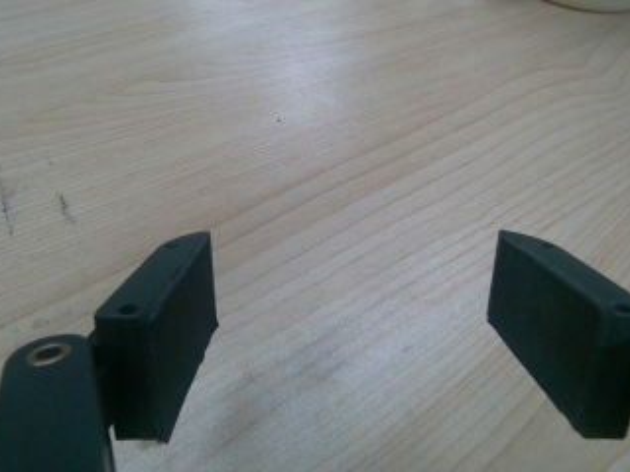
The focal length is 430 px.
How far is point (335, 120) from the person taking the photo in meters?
0.216

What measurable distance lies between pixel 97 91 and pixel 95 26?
63 millimetres

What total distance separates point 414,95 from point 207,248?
0.173m

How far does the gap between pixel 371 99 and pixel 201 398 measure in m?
0.168

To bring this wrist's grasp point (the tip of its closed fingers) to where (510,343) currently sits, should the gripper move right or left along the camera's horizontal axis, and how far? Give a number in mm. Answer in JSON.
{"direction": "right", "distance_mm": 36}

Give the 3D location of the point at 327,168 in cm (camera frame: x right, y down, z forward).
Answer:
(0.6, -3.1, 19.7)

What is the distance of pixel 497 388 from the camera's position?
0.476 feet

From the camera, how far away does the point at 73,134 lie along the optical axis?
0.200 meters

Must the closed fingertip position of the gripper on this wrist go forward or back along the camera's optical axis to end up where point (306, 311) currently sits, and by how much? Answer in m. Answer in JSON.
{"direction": "forward", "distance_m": 0.043}

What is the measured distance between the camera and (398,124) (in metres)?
0.217

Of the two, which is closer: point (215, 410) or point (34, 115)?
point (215, 410)

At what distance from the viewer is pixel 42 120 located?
20.4 centimetres

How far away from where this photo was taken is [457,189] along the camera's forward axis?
19.5 cm

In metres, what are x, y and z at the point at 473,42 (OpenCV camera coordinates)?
(0.098, -0.120, 0.265)

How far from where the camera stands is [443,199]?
0.626 feet

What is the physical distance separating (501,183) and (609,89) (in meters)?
0.114

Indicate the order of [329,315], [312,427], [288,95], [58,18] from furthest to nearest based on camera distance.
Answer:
[58,18], [288,95], [329,315], [312,427]

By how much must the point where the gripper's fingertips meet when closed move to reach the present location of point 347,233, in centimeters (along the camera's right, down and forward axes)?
(0.5, -0.9, 6.4)

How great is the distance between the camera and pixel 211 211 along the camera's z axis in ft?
0.588

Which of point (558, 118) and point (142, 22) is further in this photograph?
point (142, 22)

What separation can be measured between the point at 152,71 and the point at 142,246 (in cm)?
11.4

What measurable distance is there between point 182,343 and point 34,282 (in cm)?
10.9

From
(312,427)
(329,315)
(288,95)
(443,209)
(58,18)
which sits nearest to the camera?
(312,427)

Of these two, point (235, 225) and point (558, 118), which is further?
point (558, 118)

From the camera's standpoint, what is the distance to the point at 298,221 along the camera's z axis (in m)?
0.180

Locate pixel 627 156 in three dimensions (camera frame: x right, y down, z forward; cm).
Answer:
(15.7, -4.0, 21.5)

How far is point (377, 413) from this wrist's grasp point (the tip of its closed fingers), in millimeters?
57
